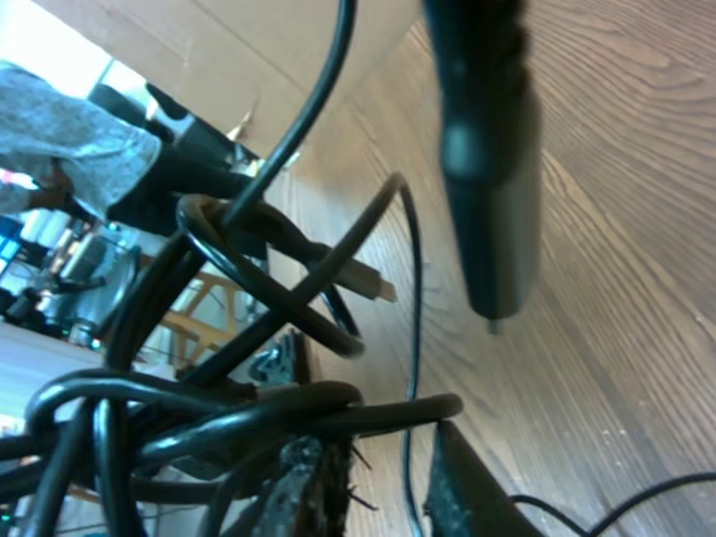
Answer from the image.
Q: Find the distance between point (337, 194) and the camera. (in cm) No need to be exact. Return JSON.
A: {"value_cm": 73}
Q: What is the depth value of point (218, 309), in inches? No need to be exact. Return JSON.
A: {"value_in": 95}
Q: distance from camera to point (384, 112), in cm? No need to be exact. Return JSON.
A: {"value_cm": 73}
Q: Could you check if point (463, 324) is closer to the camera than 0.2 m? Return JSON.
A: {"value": false}
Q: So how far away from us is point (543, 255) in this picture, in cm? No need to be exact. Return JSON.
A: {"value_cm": 40}
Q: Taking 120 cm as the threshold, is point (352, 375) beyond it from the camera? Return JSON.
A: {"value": false}
